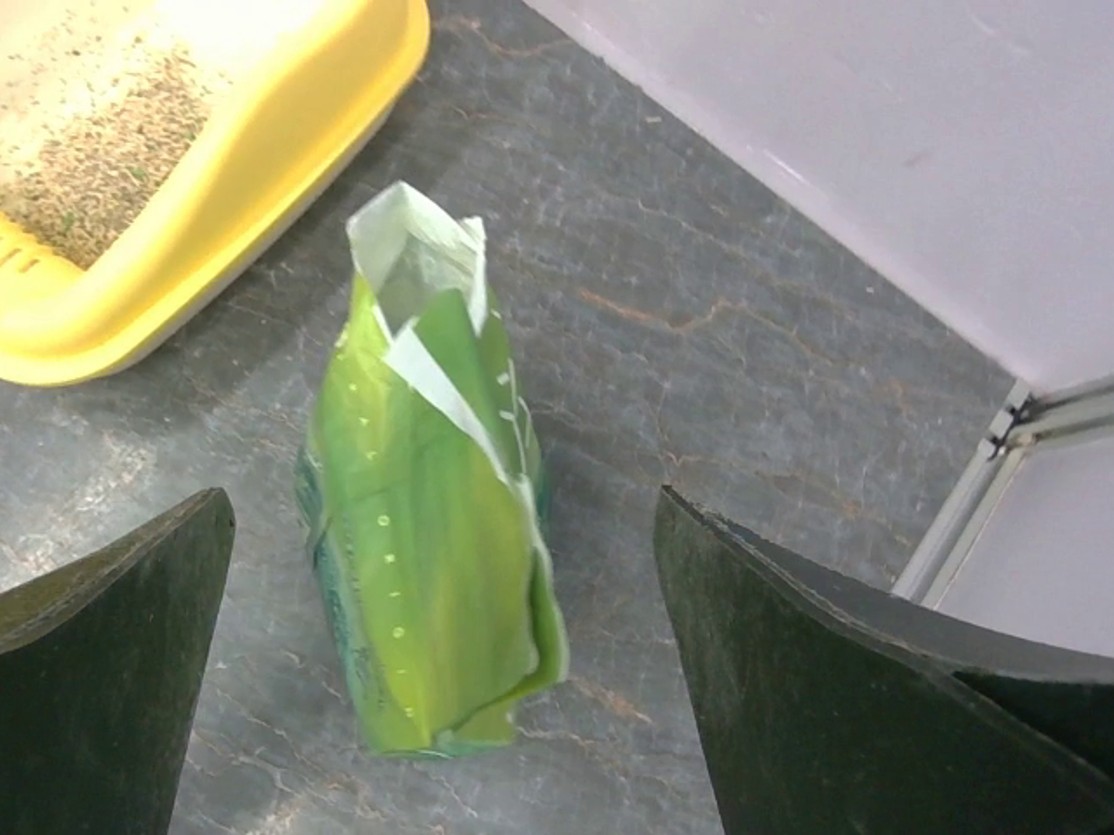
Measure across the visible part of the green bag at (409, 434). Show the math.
Actual size ≈ 21.0 cm
Edge pixels: (360, 211), (479, 748)
Apparent size = sqrt((479 - 360)^2 + (748 - 211)^2) = 550 px
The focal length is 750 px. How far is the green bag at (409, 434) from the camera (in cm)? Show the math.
Depth = focal length * actual size / apparent size = 750 * 21.0 / 550 = 28.6 cm
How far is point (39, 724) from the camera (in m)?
0.080
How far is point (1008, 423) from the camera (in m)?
0.548
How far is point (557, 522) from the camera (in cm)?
49.1
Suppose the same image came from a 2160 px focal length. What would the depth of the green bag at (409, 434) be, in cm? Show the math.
Depth = focal length * actual size / apparent size = 2160 * 21.0 / 550 = 82.5 cm
